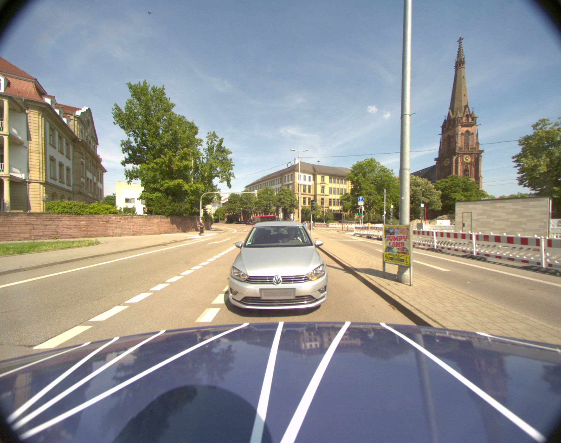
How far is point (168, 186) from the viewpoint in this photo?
24762mm

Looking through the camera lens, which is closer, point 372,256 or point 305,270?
point 305,270

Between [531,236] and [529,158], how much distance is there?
134ft

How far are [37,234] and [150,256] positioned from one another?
45.0ft

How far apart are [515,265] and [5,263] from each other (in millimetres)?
19357

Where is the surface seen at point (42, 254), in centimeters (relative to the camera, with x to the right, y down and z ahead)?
(-1183, 153, 974)

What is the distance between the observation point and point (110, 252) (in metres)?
11.1

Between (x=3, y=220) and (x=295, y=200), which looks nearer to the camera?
(x=3, y=220)

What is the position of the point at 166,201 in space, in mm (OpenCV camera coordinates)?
(-14532, -2840, 24832)

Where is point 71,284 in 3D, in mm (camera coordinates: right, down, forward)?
(-6073, 1750, 5697)

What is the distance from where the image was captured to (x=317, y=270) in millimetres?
3390

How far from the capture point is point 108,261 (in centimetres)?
911

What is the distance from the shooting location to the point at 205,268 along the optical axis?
7.27m

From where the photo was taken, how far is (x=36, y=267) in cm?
745

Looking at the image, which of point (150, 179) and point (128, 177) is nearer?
point (150, 179)

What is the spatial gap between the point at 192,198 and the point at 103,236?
10194 mm

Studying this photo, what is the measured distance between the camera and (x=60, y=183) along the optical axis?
28186 mm

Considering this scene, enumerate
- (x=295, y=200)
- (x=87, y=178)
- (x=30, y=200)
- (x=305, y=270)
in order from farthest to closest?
(x=295, y=200)
(x=87, y=178)
(x=30, y=200)
(x=305, y=270)

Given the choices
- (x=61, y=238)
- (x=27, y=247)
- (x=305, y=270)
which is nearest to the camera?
(x=305, y=270)

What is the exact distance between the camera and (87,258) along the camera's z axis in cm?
931

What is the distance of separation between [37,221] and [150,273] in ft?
57.3

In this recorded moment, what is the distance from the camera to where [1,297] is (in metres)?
4.74

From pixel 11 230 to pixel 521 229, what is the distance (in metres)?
33.8
